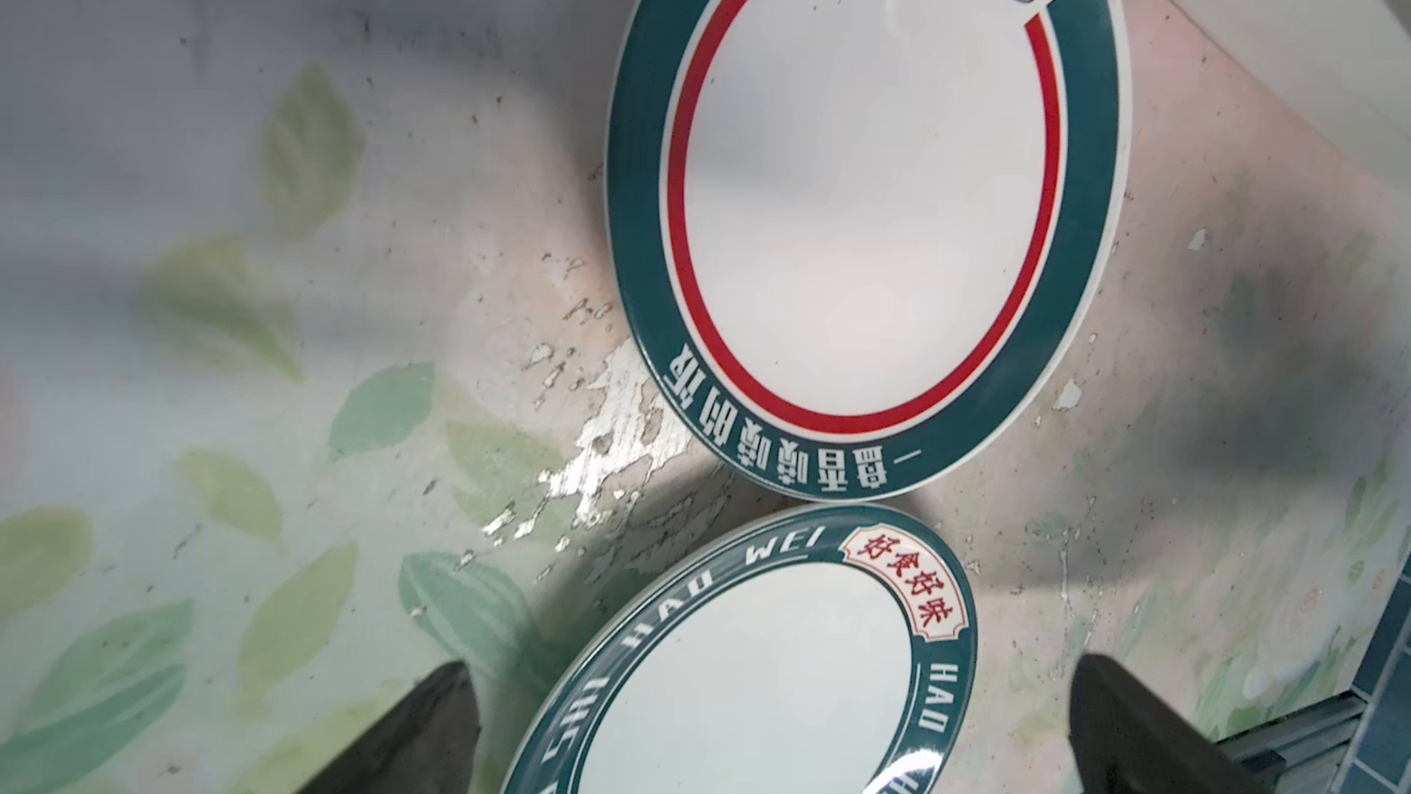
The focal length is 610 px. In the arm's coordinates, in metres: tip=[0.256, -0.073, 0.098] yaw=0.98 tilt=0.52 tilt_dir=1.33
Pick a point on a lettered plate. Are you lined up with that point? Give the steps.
Lettered plate: at (868, 135)
Spot straight below the gripper: (609, 438)
Offset right in the picture ≈ 0.083 m
Offset up in the picture ≈ 0.076 m
Picture right, in the arm's axes = (cos(yaw), sin(yaw)) = (cos(0.98), sin(0.98)) = (0.557, 0.830)
Picture up, in the arm's axes = (-sin(yaw), cos(yaw)) = (-0.830, 0.557)
Move = offset right × picture right + offset up × picture up = 0.083 × (0.557, 0.830) + 0.076 × (-0.830, 0.557) = (-0.017, 0.111) m
Target = tip + move = (0.256, -0.073) + (-0.017, 0.111) = (0.239, 0.038) m
Distance to move = √((-0.017)² + 0.111²) = 0.112 m
Lined up (within 0.02 m)? 0.112 ≥ 0.02, so no
